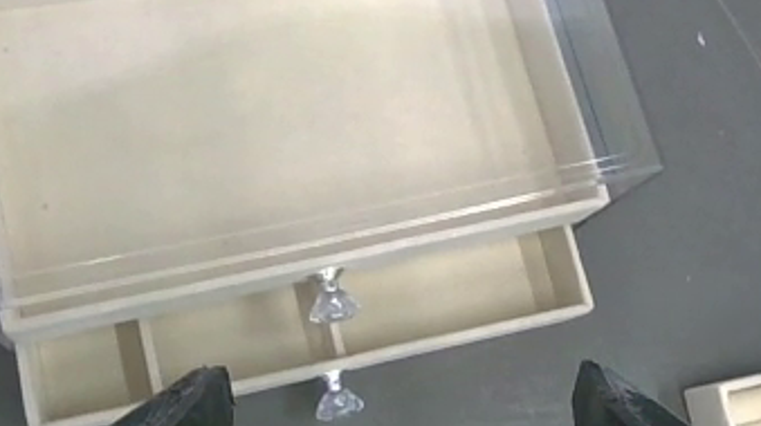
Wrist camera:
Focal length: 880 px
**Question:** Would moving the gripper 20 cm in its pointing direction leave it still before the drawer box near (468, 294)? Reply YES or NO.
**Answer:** NO

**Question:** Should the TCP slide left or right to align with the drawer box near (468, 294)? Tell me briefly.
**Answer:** The drawer box near (468, 294)? right.

